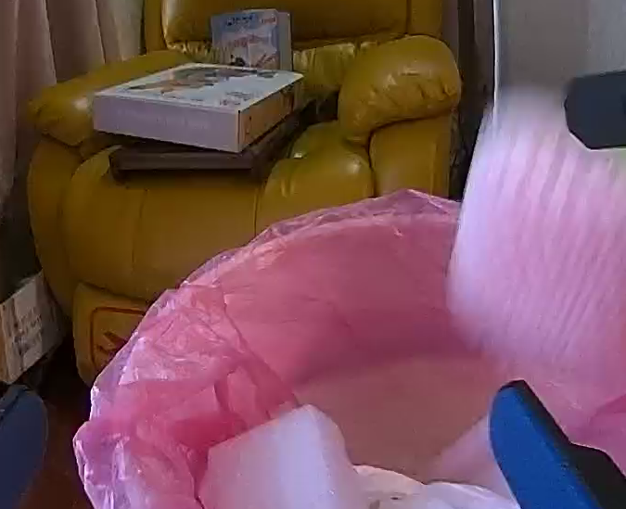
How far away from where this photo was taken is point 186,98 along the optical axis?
947 mm

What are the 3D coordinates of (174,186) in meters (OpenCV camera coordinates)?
(-0.246, -0.121, 0.993)

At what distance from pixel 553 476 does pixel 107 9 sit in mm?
1563

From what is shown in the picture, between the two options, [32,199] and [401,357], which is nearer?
[401,357]

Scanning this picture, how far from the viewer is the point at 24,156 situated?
3.888 feet

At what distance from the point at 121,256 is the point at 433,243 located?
83.9cm

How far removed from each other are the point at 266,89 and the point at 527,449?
1.038m

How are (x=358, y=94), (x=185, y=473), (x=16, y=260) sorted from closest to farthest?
(x=185, y=473) → (x=358, y=94) → (x=16, y=260)

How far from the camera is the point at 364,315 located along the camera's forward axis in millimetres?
313

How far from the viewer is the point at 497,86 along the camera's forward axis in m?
1.551

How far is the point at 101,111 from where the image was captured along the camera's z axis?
0.974m

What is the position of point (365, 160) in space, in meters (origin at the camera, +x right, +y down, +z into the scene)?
(0.092, -0.161, 0.974)

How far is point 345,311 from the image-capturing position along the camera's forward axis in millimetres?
311

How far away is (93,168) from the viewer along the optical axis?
3.388 ft

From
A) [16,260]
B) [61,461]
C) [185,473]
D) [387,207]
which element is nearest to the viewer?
[185,473]

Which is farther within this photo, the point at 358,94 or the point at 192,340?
the point at 358,94

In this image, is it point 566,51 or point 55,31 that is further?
point 566,51

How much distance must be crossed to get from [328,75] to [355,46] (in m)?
0.144

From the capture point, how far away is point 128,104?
95.0cm

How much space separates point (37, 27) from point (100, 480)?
134.7cm

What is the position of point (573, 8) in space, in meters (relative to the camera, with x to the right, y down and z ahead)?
(0.730, -0.666, 1.354)

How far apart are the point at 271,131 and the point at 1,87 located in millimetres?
649

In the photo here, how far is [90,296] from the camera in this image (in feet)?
3.565
